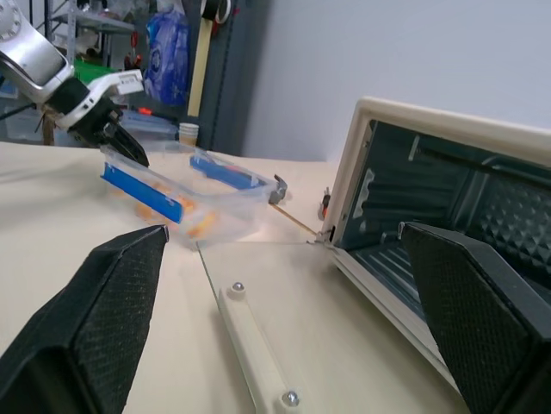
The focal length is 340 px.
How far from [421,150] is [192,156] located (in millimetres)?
305

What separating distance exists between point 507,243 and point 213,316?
0.366 metres

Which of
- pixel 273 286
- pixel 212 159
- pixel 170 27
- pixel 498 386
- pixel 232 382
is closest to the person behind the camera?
pixel 498 386

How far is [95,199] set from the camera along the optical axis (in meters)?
0.444

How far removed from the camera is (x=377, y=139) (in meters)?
0.327

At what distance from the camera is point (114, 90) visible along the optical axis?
427 mm

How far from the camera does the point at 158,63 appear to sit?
1.227 metres

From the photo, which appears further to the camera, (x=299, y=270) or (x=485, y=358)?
(x=299, y=270)

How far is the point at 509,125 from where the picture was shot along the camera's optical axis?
0.698 ft

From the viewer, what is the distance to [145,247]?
8.4 centimetres

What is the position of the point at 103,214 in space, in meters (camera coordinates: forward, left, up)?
(0.411, 0.203, -0.009)

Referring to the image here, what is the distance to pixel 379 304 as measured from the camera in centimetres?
28.2

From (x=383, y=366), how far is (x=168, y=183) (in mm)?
264

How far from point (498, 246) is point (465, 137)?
25.7 cm

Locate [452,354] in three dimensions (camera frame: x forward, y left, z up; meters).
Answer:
(0.075, -0.040, -0.033)

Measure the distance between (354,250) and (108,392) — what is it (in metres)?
0.322

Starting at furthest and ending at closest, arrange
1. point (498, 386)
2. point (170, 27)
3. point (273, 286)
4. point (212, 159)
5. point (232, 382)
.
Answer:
point (170, 27) > point (212, 159) > point (273, 286) > point (232, 382) > point (498, 386)

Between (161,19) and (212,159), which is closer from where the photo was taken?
(212,159)

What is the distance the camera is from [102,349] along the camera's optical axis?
0.062 metres

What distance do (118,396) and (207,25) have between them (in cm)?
117.7

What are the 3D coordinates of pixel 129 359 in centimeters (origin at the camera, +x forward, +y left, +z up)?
(7.2, 3.0, -3.3)

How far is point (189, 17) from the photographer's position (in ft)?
3.775

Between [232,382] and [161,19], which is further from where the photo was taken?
[161,19]
